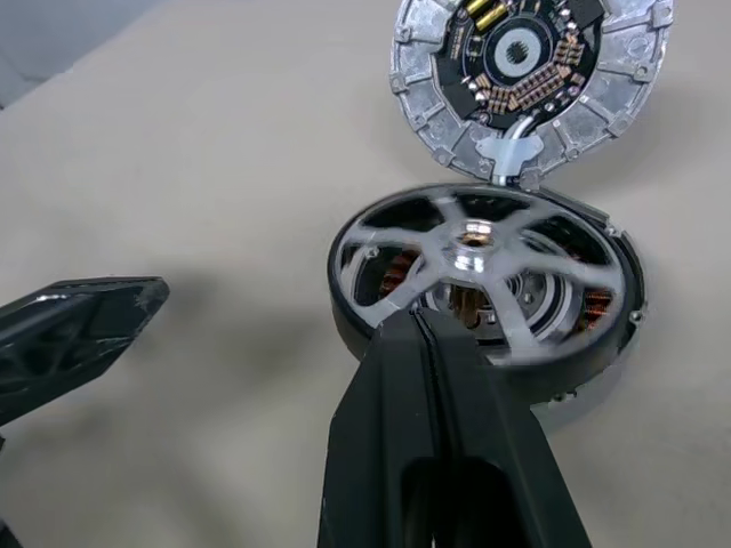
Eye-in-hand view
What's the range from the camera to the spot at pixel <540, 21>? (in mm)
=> 152
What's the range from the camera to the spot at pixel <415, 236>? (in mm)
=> 133
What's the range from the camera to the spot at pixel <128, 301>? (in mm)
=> 136
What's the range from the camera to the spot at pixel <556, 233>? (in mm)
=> 134
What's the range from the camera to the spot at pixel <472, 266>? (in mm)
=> 123
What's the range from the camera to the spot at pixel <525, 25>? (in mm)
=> 154
